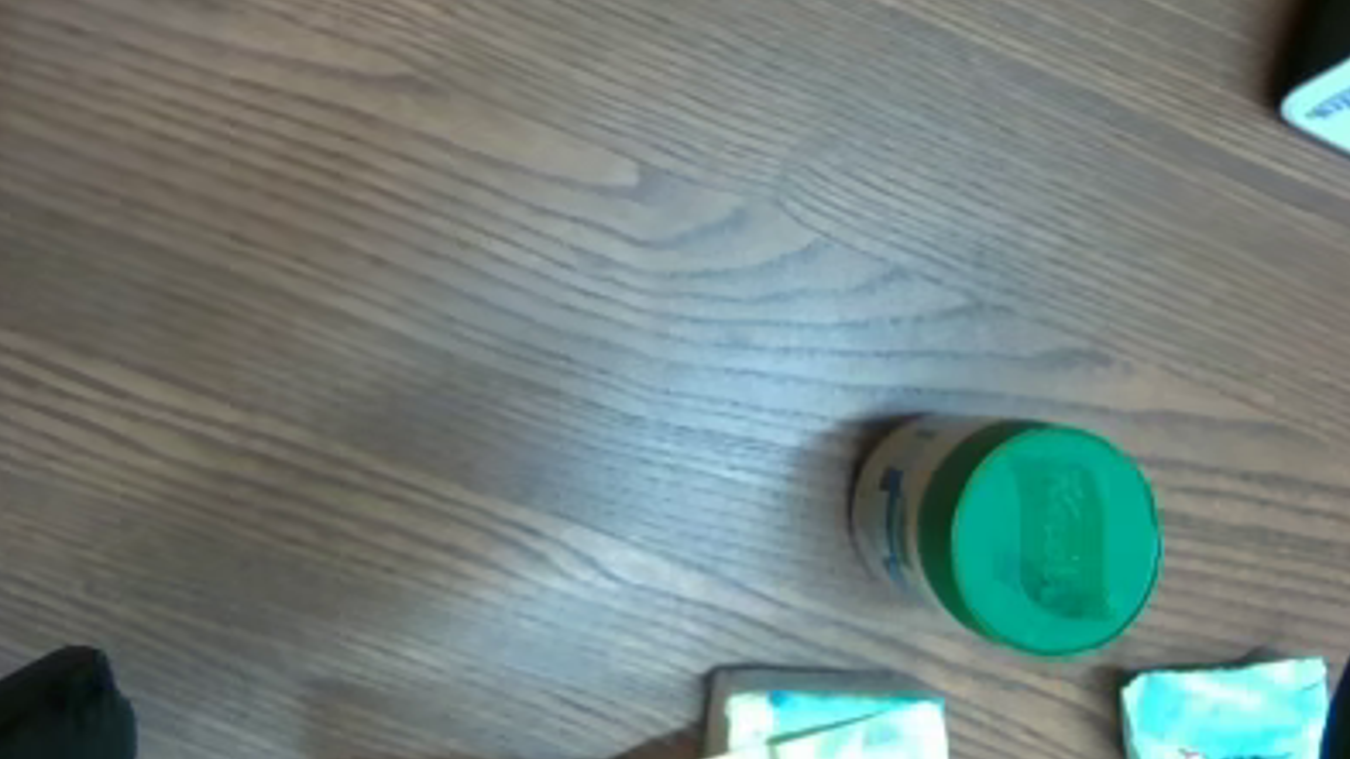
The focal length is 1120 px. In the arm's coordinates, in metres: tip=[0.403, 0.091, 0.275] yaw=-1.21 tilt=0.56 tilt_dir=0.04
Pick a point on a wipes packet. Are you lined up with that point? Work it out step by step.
Wipes packet: at (1186, 716)
Spot straight below the gripper: (504, 486)
Gap right in the picture ≈ 0.238 m
Gap up in the picture ≈ -0.081 m
Picture right, in the arm's axes = (cos(yaw), sin(yaw)) = (cos(-1.21), sin(-1.21)) = (0.353, -0.936)
Picture up, in the arm's axes = (-sin(yaw), cos(yaw)) = (0.936, 0.353)
Move = gap right · picture right + gap up · picture up = 0.238 · (0.353, -0.936) + (-0.081) · (0.936, 0.353) = (0.008, -0.251) m
Goal = tip + move = (0.403, 0.091) + (0.008, -0.251) = (0.411, -0.160) m
Length of the move = √(0.008² + (-0.251)²) = 0.251 m
Lined up (within 0.02 m)? 0.251 ≥ 0.02, so no
